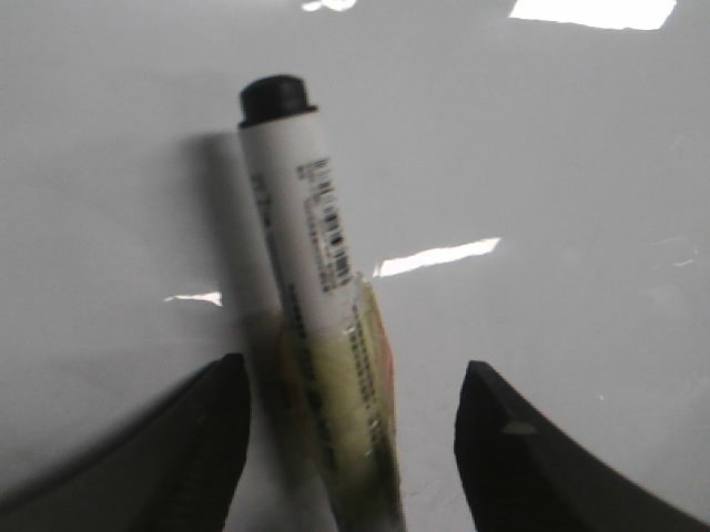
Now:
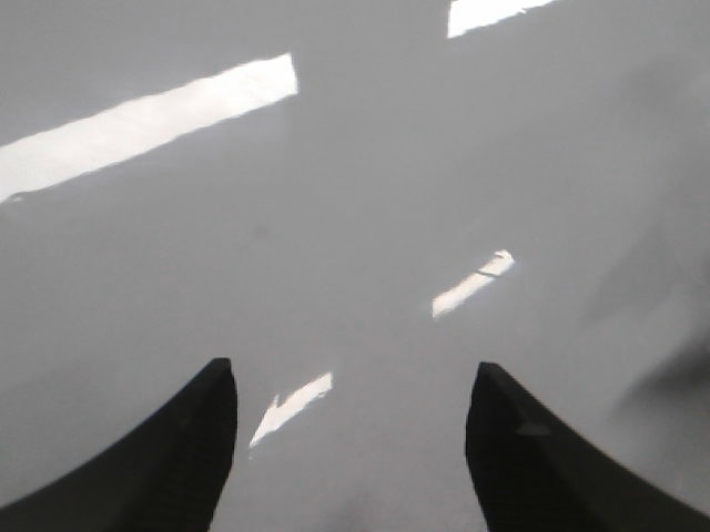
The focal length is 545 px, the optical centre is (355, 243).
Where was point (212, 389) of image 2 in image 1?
on the gripper
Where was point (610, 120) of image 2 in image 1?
out of view
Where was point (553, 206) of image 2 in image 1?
[667, 155]
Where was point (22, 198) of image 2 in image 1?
out of view
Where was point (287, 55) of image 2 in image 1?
out of view
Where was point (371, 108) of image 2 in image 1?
out of view
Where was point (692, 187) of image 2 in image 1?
out of view
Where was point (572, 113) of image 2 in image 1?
out of view
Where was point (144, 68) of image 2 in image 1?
out of view
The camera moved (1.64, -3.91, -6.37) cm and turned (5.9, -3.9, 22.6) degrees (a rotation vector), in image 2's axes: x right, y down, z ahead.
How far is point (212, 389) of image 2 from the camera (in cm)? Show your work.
Same point in image 1: it moves with the camera, so can't triangulate
Depth by eye ≈ 9.5 cm
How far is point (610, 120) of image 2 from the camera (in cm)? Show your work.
Same point in image 1: out of view, so can't triangulate
Depth by eye ≈ 29.9 cm
